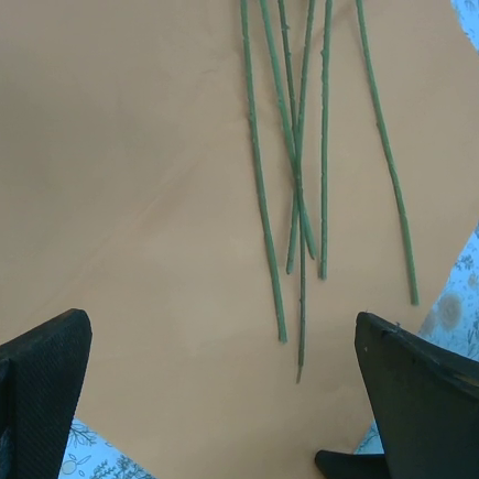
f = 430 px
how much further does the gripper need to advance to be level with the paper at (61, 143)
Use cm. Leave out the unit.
16
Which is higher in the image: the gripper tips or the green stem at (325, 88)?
the green stem at (325, 88)
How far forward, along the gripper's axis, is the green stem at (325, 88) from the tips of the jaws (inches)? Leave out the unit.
11
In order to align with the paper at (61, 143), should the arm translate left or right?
left
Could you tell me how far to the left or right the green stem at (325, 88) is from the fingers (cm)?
right 9
